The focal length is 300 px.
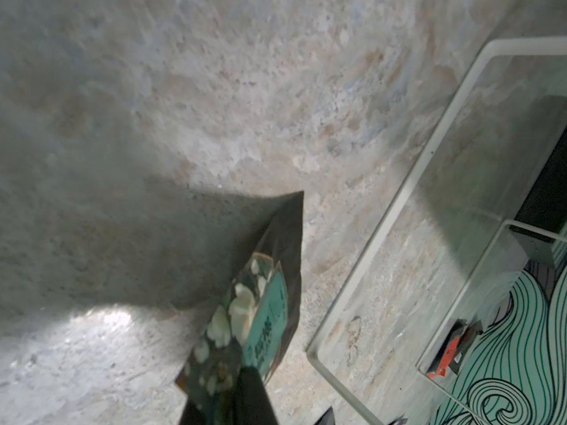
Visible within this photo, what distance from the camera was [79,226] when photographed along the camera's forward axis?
7.1 centimetres

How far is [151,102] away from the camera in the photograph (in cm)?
7.4

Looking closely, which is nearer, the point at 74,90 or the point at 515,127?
the point at 74,90

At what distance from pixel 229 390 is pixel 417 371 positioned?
423 millimetres

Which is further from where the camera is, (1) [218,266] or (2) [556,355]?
(2) [556,355]

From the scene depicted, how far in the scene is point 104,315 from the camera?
0.281ft

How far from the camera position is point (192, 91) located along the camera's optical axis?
0.081 meters

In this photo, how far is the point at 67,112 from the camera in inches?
2.39

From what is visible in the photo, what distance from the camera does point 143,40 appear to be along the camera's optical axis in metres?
0.068

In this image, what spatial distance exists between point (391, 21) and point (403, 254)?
15.3cm

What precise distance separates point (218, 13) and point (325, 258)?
0.118 meters

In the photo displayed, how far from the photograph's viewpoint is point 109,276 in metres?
0.082

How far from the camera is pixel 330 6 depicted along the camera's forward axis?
0.105 metres

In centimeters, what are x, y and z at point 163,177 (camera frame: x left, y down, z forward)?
(3.5, -1.0, 8.3)

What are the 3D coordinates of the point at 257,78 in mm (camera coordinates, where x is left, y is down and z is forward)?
(9, -39, 95)

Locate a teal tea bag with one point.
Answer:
(249, 310)

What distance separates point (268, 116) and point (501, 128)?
0.830ft
